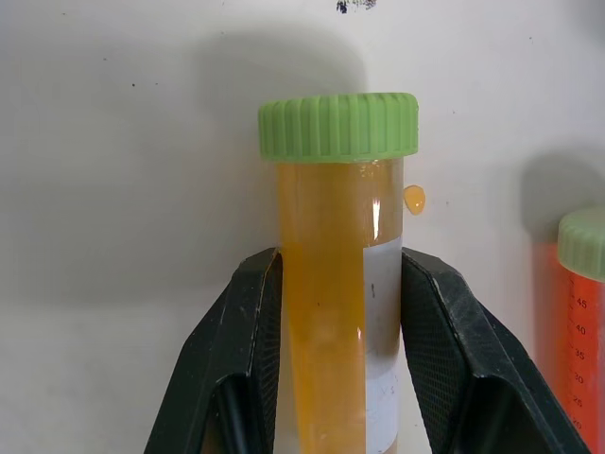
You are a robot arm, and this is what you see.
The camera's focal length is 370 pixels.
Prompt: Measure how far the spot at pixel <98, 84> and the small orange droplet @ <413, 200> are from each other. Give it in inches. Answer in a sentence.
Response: The vector from the spot at pixel <98, 84> to the small orange droplet @ <413, 200> has a length of 3.3 in.

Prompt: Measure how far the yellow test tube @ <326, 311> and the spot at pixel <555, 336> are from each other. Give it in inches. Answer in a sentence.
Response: The vector from the yellow test tube @ <326, 311> to the spot at pixel <555, 336> has a length of 3.5 in.

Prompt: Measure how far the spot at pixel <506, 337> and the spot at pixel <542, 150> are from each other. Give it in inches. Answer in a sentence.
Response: The vector from the spot at pixel <506, 337> to the spot at pixel <542, 150> has a length of 2.7 in.

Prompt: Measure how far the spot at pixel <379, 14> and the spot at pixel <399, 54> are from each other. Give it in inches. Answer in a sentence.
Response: The vector from the spot at pixel <379, 14> to the spot at pixel <399, 54> has a length of 0.4 in.

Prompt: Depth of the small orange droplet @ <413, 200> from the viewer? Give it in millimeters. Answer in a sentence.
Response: The distance from the camera to the small orange droplet @ <413, 200> is 101 mm.

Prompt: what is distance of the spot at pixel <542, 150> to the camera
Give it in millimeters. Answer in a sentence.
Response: The spot at pixel <542, 150> is at a depth of 108 mm.

